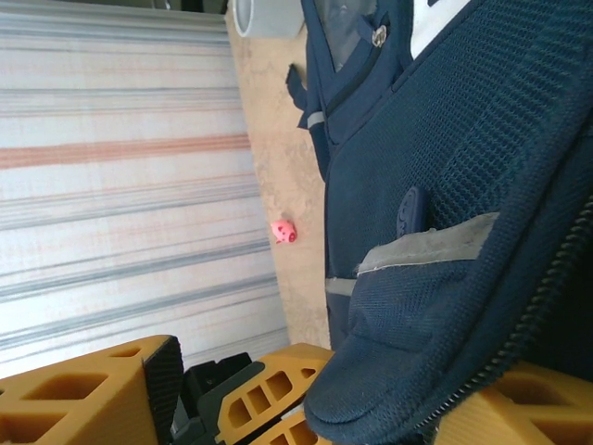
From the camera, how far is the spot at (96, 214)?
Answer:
Somewhere near 658mm.
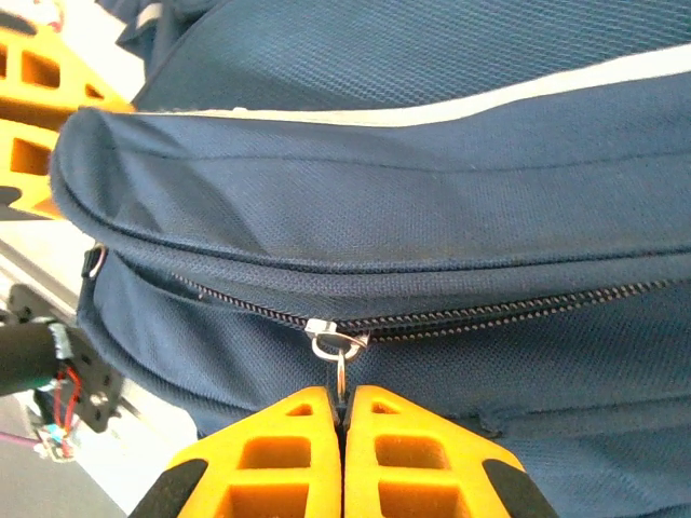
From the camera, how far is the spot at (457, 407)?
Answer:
Somewhere near 117mm.
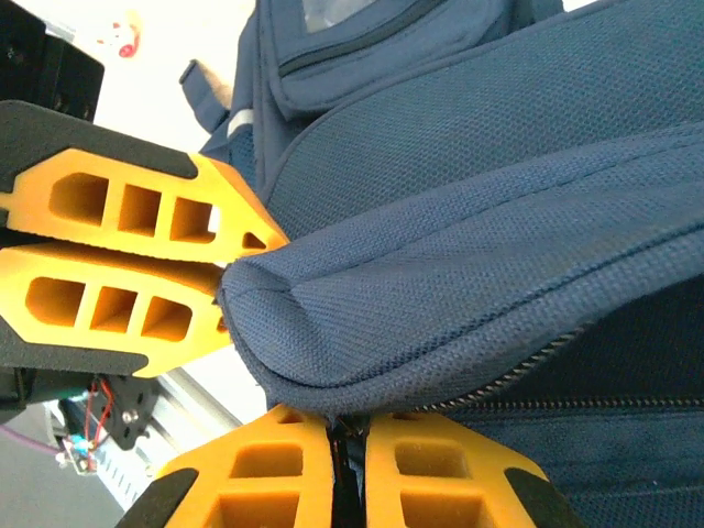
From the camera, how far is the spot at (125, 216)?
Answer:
Somewhere near 101mm.
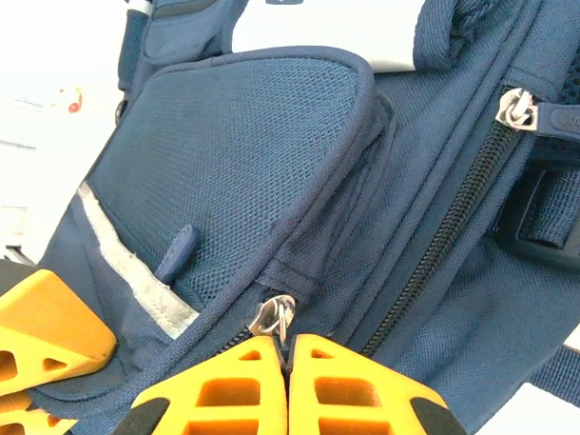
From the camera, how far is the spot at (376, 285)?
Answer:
Somewhere near 105mm.
